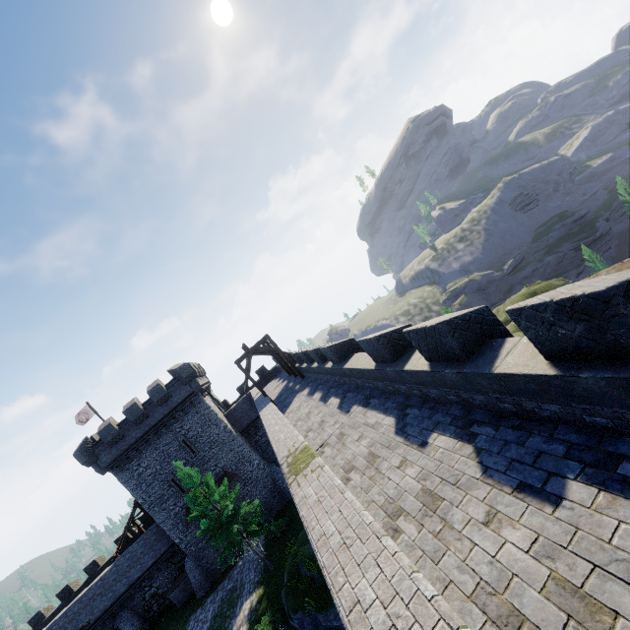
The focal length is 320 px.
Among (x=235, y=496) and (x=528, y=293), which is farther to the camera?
(x=528, y=293)

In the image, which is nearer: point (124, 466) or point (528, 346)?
point (528, 346)

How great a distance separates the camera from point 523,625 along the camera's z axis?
3268 millimetres

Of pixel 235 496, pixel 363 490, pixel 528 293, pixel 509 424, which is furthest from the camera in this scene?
pixel 528 293

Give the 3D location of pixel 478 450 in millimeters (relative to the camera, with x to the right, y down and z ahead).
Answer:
(2933, 2422, 5637)

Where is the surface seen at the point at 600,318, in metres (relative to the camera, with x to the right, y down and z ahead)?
(3.21, 0.04, 3.53)

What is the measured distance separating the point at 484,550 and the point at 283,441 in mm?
7319

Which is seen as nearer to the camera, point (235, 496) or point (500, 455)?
point (500, 455)

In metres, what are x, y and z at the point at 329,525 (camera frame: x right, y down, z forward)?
(0.23, 3.42, 5.12)

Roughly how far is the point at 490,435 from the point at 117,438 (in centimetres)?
3182

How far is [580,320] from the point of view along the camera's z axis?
3740 millimetres

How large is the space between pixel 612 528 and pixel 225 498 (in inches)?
1011

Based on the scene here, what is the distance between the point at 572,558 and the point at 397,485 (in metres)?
3.29

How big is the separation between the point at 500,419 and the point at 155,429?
3103 centimetres

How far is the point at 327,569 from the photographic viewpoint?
4344mm

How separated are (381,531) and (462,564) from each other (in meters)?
1.13

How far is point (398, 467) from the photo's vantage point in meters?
6.89

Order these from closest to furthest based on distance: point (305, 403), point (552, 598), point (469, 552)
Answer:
point (552, 598), point (469, 552), point (305, 403)

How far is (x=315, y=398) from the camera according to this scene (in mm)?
16641

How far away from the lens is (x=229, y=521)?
73.3 ft

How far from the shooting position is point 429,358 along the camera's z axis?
7270 millimetres

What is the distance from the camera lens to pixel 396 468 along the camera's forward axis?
6906mm

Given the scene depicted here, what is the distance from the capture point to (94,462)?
90.9 ft
